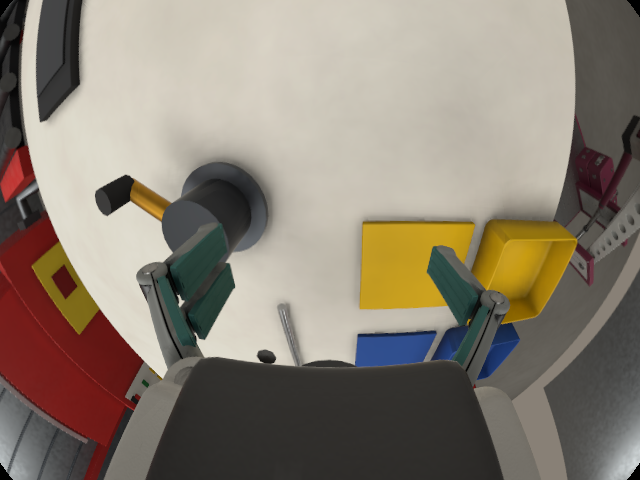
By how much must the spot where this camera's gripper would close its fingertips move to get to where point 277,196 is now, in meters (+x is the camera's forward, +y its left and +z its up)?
(0.088, 0.046, 0.053)

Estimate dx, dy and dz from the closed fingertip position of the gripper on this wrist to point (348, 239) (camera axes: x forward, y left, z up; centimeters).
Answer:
(10.5, -2.4, 1.1)

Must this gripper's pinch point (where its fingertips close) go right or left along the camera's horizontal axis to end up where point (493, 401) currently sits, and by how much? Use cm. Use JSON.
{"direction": "right", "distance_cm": 2.9}

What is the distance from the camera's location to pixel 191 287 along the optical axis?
0.092m

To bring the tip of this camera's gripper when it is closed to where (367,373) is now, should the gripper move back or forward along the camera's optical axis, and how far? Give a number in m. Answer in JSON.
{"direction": "back", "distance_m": 0.112}

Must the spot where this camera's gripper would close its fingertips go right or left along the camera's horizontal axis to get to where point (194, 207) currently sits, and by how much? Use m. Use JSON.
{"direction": "left", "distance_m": 0.101}

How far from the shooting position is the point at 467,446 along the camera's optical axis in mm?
11

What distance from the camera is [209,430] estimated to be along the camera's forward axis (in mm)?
14

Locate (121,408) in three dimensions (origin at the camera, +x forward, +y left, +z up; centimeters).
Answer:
(97.4, 148.7, -126.2)

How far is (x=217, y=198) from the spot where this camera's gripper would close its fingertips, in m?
0.109

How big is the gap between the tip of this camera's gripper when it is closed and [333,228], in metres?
0.103

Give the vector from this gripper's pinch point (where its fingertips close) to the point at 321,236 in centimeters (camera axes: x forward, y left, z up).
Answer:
(10.7, 0.4, 1.4)

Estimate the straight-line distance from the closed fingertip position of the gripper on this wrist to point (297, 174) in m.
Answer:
0.106

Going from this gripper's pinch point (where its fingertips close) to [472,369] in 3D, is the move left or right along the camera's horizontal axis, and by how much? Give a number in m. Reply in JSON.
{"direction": "right", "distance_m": 0.043}

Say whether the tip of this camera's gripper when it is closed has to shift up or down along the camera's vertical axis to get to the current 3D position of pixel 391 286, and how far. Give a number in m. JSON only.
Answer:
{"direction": "down", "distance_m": 0.042}

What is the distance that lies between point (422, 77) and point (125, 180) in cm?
27.1

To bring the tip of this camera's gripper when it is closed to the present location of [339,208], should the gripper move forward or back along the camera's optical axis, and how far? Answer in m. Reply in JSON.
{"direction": "forward", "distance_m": 0.088}

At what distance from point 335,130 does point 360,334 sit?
0.267 metres

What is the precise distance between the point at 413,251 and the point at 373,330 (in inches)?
5.74

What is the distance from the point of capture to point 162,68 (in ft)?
0.504
